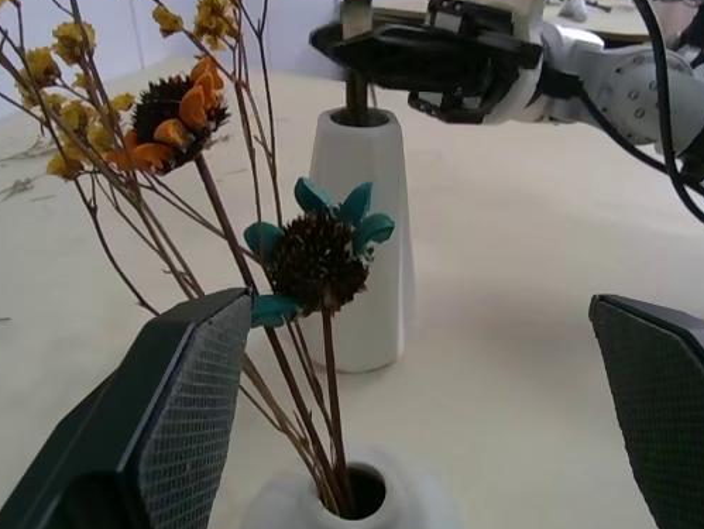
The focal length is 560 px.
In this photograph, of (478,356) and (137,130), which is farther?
(478,356)

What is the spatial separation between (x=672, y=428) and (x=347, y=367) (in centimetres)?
26.3

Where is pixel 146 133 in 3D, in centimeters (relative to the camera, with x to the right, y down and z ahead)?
(-6.6, -4.2, 18.1)

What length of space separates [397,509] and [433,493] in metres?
0.017

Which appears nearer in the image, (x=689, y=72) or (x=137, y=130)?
(x=137, y=130)

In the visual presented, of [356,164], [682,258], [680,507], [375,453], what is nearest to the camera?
[680,507]

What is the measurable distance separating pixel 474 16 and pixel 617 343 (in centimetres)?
23.7

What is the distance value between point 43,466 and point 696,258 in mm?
501

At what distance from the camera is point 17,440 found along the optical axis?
30.2 cm

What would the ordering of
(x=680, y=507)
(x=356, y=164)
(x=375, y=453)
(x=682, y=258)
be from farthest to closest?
(x=682, y=258), (x=356, y=164), (x=375, y=453), (x=680, y=507)

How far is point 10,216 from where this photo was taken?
20.17 inches

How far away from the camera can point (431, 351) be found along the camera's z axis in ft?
1.153

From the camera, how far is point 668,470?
75mm

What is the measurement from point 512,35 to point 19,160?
54.9cm

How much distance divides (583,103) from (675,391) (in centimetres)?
29.2

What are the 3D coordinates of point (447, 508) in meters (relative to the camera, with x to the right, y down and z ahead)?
(0.029, 0.075, 0.167)

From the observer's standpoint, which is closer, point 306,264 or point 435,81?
point 306,264

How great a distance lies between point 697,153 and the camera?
32.6 centimetres

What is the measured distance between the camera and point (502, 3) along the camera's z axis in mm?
281

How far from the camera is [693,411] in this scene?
6.9 centimetres

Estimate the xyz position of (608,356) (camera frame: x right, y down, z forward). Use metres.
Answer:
(0.047, 0.017, 0.098)

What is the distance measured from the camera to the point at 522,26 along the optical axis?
0.281 m

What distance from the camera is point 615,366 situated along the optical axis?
0.094 m
